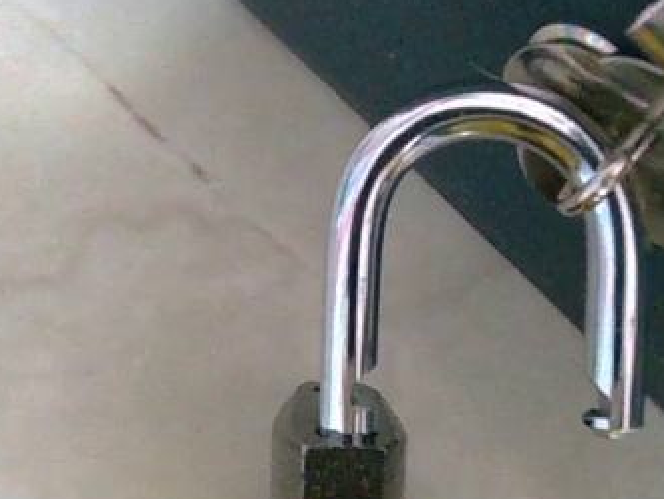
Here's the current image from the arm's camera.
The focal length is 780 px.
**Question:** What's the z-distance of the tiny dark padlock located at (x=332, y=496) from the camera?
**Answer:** 6.8 cm

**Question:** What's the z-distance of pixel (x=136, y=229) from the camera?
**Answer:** 9.9 cm

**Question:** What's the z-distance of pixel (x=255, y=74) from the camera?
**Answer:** 10.6 cm

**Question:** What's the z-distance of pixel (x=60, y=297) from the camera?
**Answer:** 9.6 cm

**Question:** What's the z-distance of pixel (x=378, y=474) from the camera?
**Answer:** 6.9 cm

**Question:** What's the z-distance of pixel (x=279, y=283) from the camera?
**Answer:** 10.1 cm

